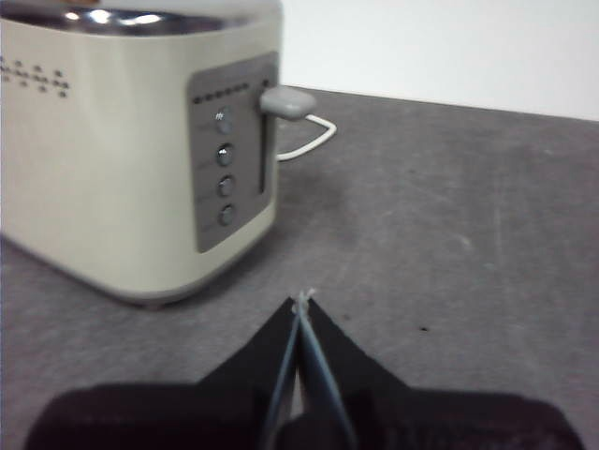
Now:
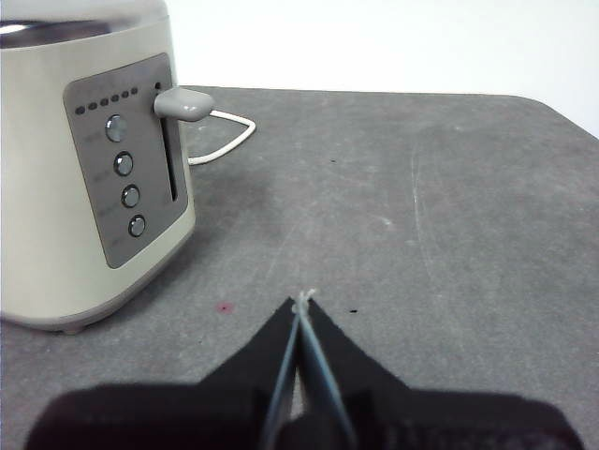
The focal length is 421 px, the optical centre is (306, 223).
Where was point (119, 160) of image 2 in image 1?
[222, 151]
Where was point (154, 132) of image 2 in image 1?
[255, 127]
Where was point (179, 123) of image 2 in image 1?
[276, 120]
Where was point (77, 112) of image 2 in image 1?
[195, 101]
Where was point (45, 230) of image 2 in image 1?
[149, 208]
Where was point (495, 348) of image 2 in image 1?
[575, 391]
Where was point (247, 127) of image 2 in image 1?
[327, 129]
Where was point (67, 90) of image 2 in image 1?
[189, 80]
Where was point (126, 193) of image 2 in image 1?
[222, 183]
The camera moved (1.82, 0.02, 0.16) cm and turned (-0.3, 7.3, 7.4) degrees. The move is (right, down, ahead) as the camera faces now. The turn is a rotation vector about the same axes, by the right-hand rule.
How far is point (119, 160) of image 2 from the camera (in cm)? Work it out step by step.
Match in image 1: (222, 151)
Lens distortion: small
With the camera's turn undone = (222, 151) rotated by (0.3, -7.3, -7.4) degrees = (155, 161)
Shift in x = 155 - 119 = 36 px
Pixels from centre = 155 - 306 = -151 px
Depth = (focal length * move right - pixels from centre * move ahead) / shift = (421 * 1.82 - (-151) * 0.16) / 36 = (766.22 - (-24.16)) / 36 = 790.38 / 36 = 22.0 cm
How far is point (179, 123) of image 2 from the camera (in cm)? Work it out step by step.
Match in image 1: (276, 120)
Lens distortion: small
With the camera's turn undone = (276, 120) rotated by (0.3, -7.3, -7.4) degrees = (208, 124)
Shift in x = 208 - 179 = 29 px
Pixels from centre = 208 - 306 = -98 px
Depth = (focal length * move right - pixels from centre * move ahead) / shift = (421 * 1.82 - (-98) * 0.16) / 29 = (766.22 - (-15.68)) / 29 = 781.9 / 29 = 27.0 cm
